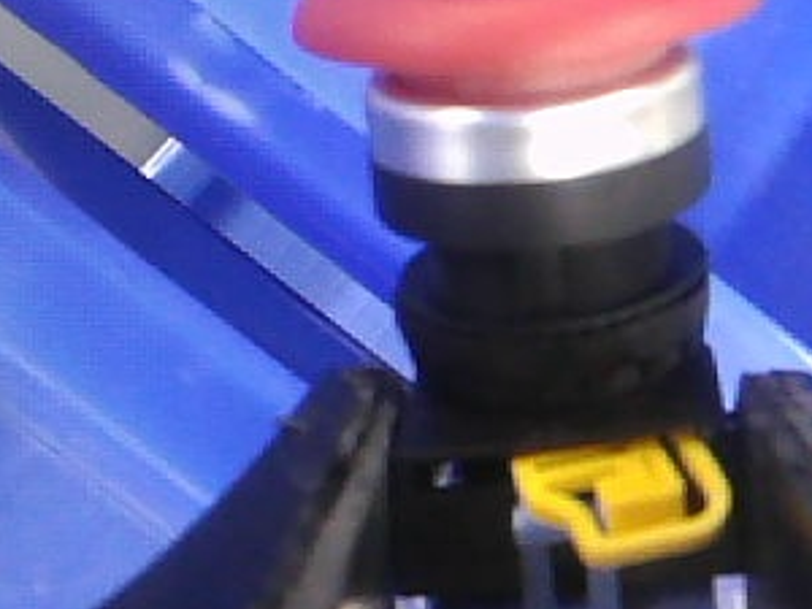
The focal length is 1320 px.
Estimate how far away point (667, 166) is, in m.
0.10
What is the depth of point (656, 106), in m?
0.10
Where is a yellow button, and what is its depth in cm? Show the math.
Position in the image: (615, 496)
Edge pixels: (533, 515), (730, 490)
Apparent span = √((730 - 533)² + (515 - 490)²) = 199 px
Real span ≈ 1.5 cm
Distance = focal length · real span / apparent span = 1320 · 1.5 / 199 = 9.9 cm
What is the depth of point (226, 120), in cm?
18.6
